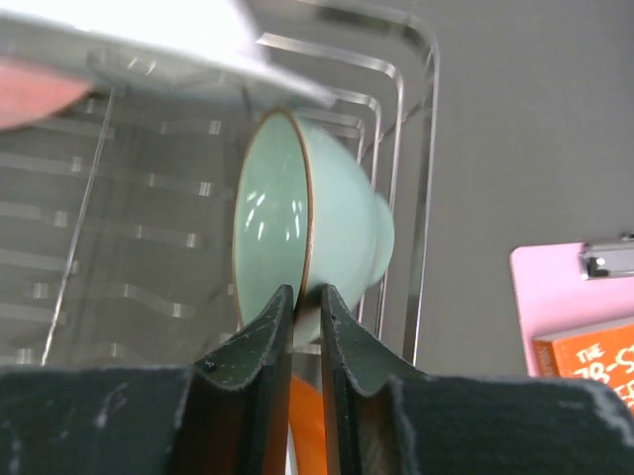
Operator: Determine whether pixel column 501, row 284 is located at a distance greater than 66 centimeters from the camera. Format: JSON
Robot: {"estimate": false}
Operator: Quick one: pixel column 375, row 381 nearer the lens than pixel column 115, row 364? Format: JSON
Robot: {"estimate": true}
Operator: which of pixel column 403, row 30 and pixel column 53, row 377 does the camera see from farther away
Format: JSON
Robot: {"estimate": "pixel column 403, row 30"}
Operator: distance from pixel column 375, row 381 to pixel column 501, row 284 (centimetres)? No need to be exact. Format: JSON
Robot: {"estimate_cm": 27}
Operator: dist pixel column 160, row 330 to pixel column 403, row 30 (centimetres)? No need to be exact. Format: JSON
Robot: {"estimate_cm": 31}
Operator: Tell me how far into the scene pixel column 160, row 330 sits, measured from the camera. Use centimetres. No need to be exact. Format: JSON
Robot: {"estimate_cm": 26}
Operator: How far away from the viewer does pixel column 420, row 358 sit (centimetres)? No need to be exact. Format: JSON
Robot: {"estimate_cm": 28}
